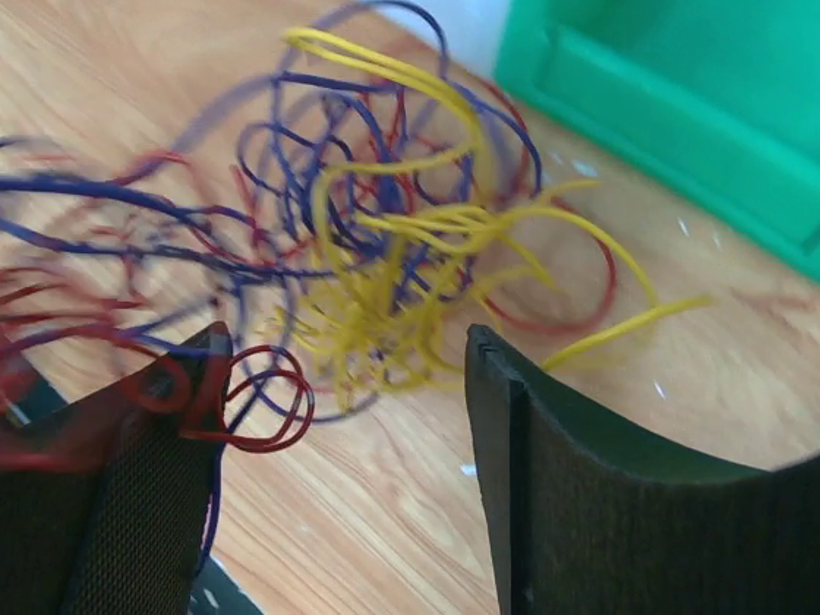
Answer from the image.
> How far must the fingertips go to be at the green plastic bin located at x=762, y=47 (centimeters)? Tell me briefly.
Close to 17.2cm.
